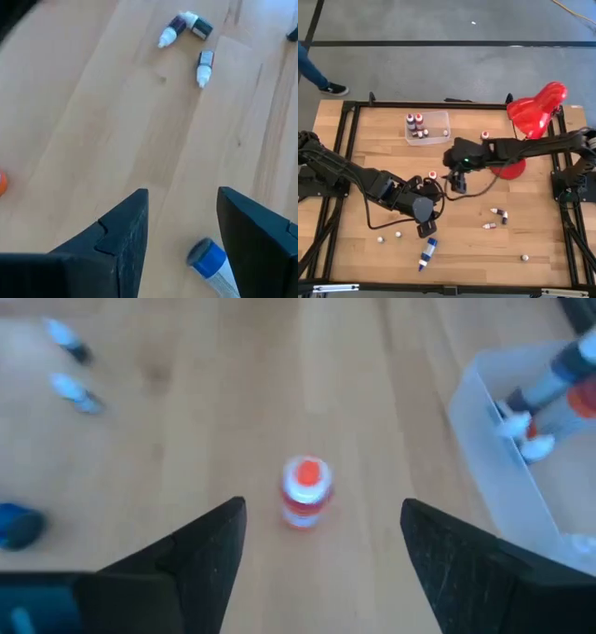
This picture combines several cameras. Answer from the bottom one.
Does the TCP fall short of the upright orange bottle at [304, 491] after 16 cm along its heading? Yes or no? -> no
